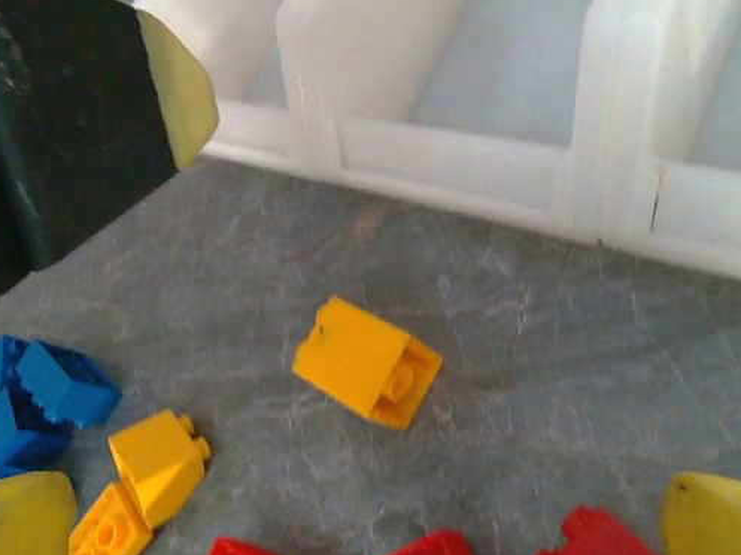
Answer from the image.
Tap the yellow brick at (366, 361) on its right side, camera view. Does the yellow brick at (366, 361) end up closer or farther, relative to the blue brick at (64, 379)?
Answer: closer
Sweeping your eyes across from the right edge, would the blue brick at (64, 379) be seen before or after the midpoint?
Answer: after
